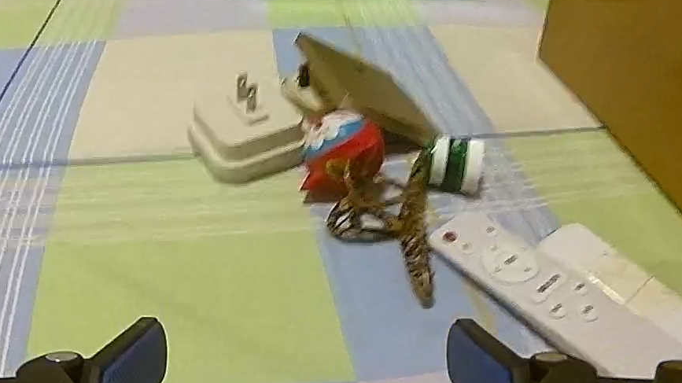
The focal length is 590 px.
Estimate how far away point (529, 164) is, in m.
0.372
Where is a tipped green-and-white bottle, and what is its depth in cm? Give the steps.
Pixel: (453, 163)
Edges: (452, 194), (457, 138)
Size in pixels = √((457 - 452)² + (194 - 138)²) = 56 px
Physical size ≈ 3.3 cm
Depth = focal length × physical size / size in pixels = 590 × 3.3 / 56 = 34.8 cm
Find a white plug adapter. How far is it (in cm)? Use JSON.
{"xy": [245, 139], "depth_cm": 33.6}
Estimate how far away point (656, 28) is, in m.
0.333
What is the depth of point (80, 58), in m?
0.457
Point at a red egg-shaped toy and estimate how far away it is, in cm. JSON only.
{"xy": [347, 147], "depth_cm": 31.4}
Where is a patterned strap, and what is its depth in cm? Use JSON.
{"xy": [402, 230], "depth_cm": 31.4}
